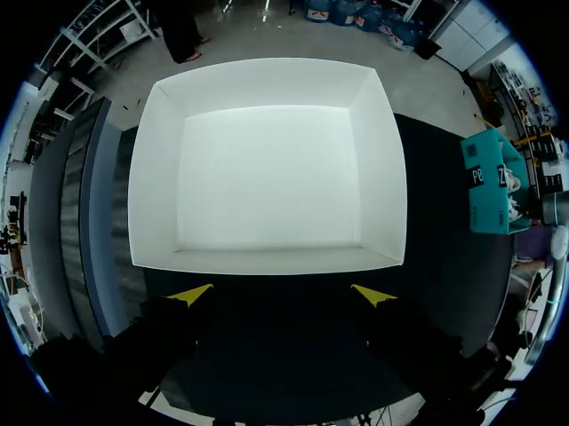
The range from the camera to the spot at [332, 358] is 34.7 cm.
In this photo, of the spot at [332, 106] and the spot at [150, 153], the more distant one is the spot at [332, 106].
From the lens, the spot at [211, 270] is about 21.5 cm away.
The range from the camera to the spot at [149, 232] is 24.7 cm.
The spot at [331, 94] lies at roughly 30.7 cm from the camera.
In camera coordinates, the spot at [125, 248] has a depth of 34.5 cm.
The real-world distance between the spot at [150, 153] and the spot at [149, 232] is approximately 13.0 cm.
